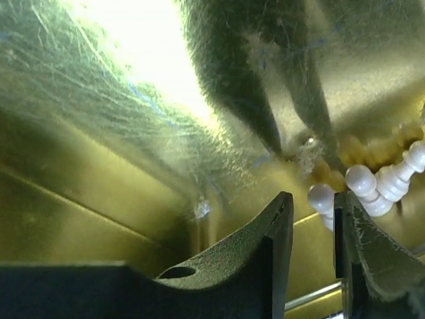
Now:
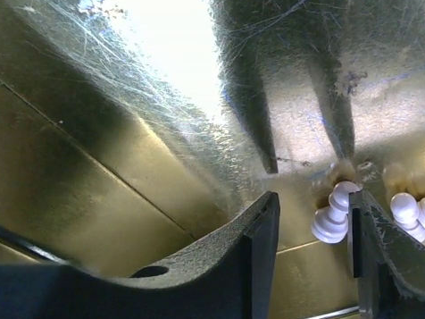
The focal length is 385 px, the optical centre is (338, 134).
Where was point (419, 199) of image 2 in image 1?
[376, 170]
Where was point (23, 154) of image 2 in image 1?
out of view
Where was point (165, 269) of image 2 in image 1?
on the gripper
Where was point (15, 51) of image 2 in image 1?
out of view
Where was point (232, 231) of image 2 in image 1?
on the gripper
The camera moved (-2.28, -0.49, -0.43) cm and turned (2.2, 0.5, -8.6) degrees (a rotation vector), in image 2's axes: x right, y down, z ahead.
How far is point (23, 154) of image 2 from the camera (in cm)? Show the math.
Match in image 1: out of view, so can't triangulate
Estimated depth: about 10.5 cm
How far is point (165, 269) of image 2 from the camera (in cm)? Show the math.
Match in image 1: it moves with the camera, so can't triangulate
Estimated depth: about 7.3 cm
